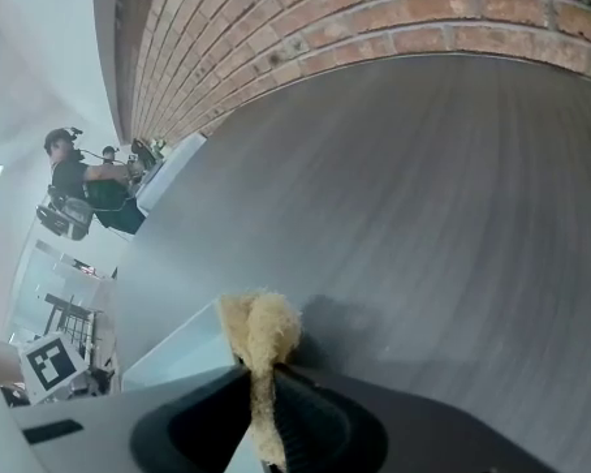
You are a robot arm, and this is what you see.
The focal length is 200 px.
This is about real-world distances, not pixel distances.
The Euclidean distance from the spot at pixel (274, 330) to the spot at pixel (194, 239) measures twenty-five centimetres.
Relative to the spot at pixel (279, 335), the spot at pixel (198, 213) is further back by twenty-five centimetres.
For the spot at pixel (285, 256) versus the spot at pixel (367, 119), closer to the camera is the spot at pixel (285, 256).
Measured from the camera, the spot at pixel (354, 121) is twenty-five centimetres away.
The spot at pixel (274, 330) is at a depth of ten centimetres.
